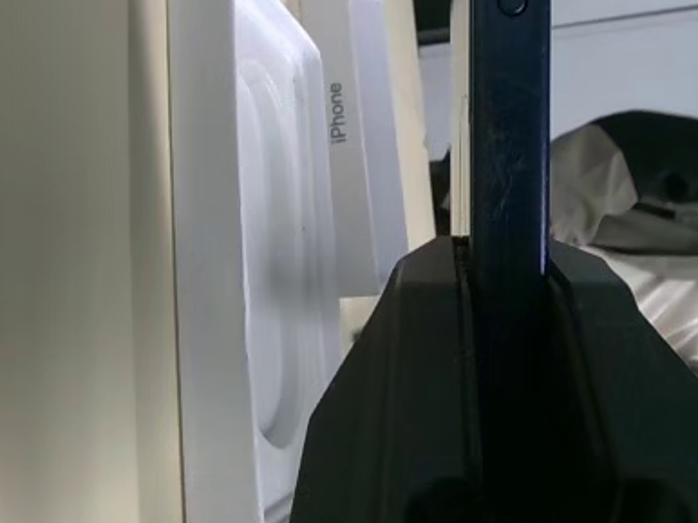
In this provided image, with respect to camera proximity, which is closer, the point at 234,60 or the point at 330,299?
the point at 234,60

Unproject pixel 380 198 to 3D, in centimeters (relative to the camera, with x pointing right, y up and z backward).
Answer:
(1.9, 3.7, -41.1)

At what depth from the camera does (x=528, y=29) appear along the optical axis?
0.074 m

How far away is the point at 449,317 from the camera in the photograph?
71 mm

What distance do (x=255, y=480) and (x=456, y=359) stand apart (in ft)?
0.513

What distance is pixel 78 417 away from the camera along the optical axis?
157mm

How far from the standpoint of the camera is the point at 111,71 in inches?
7.06

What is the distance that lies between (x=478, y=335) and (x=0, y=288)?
0.325ft

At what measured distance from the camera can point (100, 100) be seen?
0.174 m

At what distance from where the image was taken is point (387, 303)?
7.5cm

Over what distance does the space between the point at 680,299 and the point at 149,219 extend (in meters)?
0.841

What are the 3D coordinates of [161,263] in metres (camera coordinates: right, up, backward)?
(-0.049, 0.000, -0.196)

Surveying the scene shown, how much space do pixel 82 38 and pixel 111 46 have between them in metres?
0.012

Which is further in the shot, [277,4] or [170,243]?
[277,4]

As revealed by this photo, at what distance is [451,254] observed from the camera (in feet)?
0.281

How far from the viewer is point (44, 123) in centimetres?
15.3

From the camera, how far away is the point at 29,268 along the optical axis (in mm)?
146

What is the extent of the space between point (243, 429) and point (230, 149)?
0.268ft

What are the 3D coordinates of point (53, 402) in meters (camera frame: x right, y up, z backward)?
(-0.058, -0.027, -0.149)

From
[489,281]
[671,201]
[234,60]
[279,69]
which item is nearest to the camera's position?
[489,281]

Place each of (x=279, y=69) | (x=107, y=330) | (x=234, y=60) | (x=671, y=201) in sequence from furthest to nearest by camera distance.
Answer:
(x=671, y=201), (x=279, y=69), (x=234, y=60), (x=107, y=330)

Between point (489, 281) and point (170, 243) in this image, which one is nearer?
point (489, 281)
